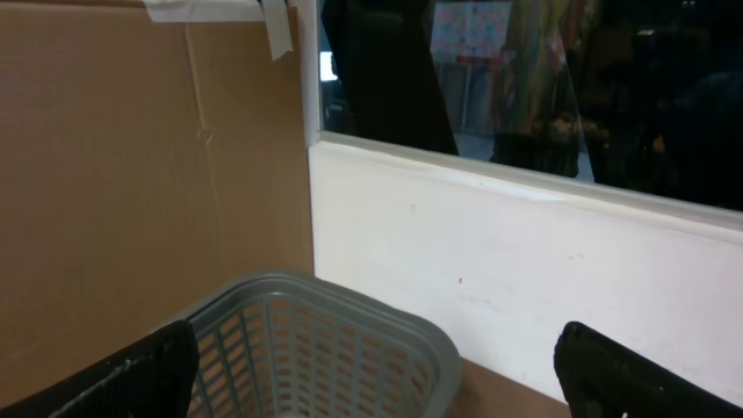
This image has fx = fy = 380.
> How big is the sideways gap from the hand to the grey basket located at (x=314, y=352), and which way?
81 millimetres to the left to line up with the grey basket located at (x=314, y=352).
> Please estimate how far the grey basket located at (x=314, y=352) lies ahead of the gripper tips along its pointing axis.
299 millimetres in the pointing direction.
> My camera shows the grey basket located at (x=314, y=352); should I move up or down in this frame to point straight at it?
Direction: down.
